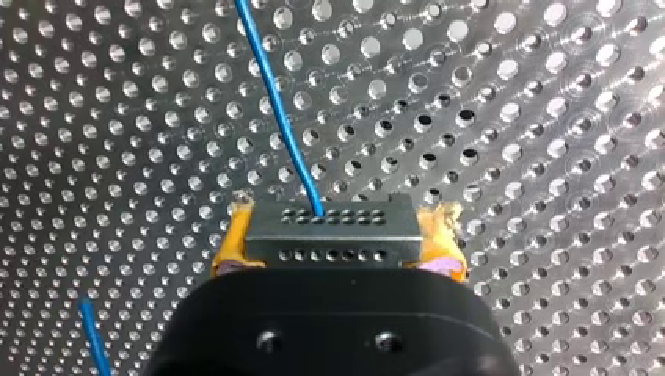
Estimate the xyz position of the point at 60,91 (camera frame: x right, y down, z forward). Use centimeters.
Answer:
(-16.2, -6.1, 28.3)

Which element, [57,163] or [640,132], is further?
[57,163]

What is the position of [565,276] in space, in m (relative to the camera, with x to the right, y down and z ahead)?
(0.125, 0.044, 0.252)

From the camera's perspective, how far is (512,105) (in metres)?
0.22

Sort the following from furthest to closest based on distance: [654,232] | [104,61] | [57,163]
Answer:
[57,163] > [104,61] > [654,232]

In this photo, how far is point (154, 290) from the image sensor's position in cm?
34.1

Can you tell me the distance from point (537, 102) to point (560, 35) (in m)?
0.03

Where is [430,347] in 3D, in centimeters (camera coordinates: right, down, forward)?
(1.5, 2.3, 7.1)

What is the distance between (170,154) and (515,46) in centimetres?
19.7

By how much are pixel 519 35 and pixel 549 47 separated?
1.4cm

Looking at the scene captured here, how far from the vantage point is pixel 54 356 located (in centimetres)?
41.2

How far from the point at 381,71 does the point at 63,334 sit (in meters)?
0.35

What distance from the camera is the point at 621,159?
218 millimetres

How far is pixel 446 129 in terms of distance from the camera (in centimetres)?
23.3

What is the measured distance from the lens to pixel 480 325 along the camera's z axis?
76 millimetres

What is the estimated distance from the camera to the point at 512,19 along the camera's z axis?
0.20 m

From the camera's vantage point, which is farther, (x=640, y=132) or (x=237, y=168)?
(x=237, y=168)

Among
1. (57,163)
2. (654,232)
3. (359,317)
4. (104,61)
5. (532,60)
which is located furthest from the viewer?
(57,163)

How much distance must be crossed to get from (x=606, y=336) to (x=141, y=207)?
28.9cm

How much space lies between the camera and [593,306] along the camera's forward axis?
255 mm

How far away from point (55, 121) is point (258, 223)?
9.30 inches

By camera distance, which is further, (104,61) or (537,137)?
(104,61)

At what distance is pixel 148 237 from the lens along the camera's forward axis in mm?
318
